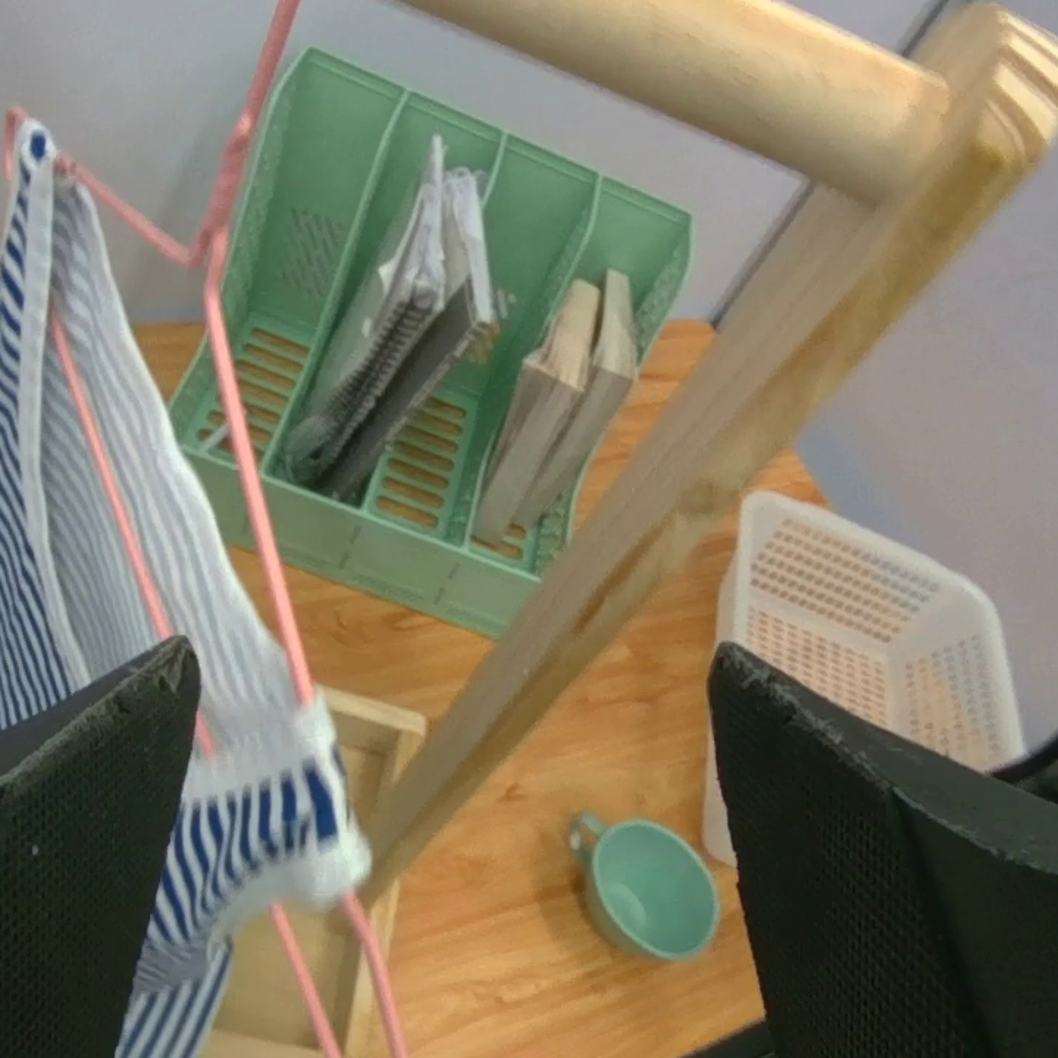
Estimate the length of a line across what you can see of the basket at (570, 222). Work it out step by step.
Physical size ≈ 36.7 cm
Edge pixels: (311, 571), (501, 133)
Size in pixels = √((501 - 311)² + (571 - 133)²) = 477 px
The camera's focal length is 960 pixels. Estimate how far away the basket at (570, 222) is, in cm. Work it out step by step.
Distance from the camera = focal length × physical size / size in pixels = 960 × 36.7 / 477 = 73.9 cm
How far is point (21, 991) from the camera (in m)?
0.089
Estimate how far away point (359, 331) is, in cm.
68.5
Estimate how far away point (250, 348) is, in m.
0.880
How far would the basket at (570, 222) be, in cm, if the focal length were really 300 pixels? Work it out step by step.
Distance from the camera = focal length × physical size / size in pixels = 300 × 36.7 / 477 = 23.1 cm
